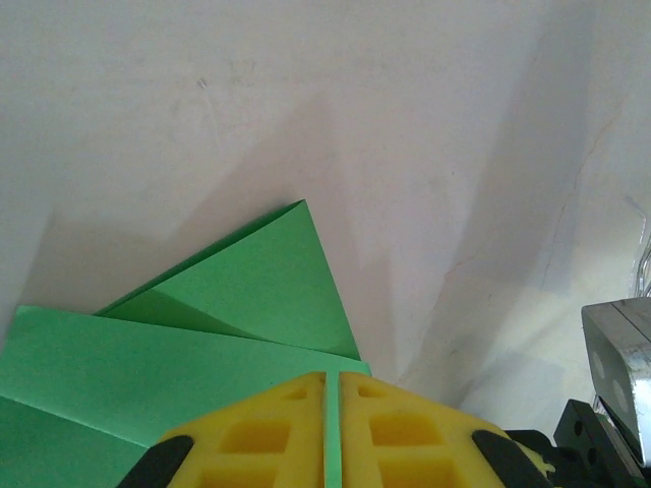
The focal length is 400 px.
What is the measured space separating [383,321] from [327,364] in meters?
0.032

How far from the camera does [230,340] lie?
0.109m

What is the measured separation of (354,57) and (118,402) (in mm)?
115

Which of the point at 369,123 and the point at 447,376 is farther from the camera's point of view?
the point at 447,376

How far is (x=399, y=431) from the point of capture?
0.236 ft

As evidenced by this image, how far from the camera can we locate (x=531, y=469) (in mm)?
55

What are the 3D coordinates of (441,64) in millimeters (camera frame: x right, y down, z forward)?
(44, -68, 151)

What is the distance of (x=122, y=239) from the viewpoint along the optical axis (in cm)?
9.0

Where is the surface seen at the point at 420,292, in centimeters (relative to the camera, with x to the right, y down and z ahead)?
(3.9, 2.0, 16.5)

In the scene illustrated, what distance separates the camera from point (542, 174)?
0.720 ft

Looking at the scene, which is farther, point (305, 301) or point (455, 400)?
point (455, 400)

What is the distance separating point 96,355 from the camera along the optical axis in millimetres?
87

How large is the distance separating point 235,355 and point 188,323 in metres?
0.017

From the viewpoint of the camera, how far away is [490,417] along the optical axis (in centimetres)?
22.7

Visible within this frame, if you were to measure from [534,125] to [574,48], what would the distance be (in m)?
0.059

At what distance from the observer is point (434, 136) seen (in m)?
0.155

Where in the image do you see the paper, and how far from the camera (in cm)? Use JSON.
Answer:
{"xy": [204, 347], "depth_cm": 10.4}

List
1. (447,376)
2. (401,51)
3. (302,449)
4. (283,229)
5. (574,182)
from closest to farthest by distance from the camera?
(302,449)
(283,229)
(401,51)
(447,376)
(574,182)
